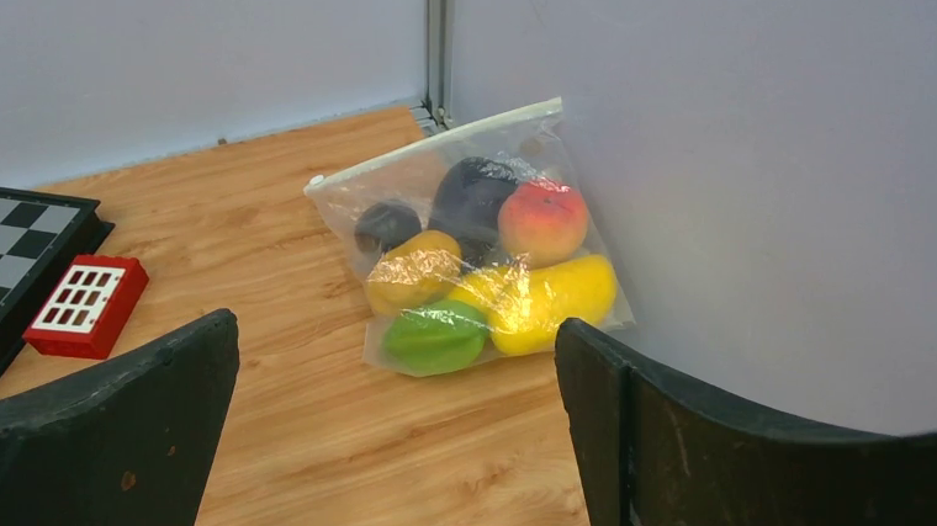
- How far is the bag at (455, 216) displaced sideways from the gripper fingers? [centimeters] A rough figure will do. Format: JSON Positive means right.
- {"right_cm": 4}
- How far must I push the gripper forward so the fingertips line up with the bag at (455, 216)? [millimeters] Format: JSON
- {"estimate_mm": 258}
